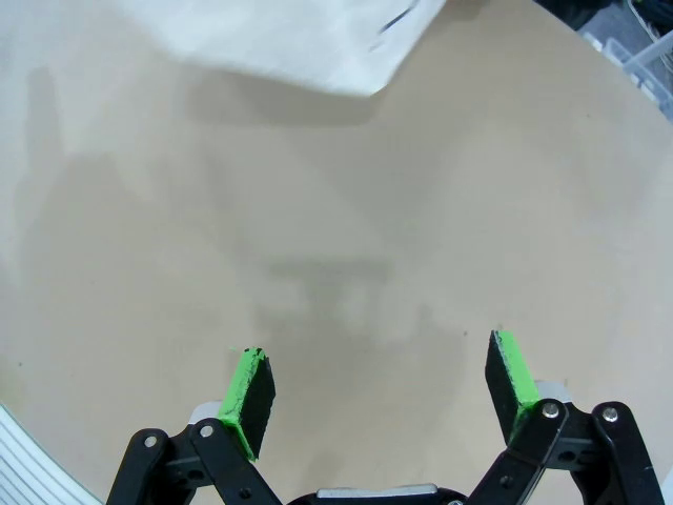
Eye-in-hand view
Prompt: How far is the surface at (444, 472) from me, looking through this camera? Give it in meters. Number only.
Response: 0.240

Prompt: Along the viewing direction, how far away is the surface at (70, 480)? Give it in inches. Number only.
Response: 9.4

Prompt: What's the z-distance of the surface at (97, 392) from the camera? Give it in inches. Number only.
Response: 10.0

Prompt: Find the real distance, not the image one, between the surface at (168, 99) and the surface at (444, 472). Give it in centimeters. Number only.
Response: 37.4

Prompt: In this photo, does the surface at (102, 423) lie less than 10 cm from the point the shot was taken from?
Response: Nope

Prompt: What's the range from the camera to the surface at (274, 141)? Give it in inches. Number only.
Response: 11.1

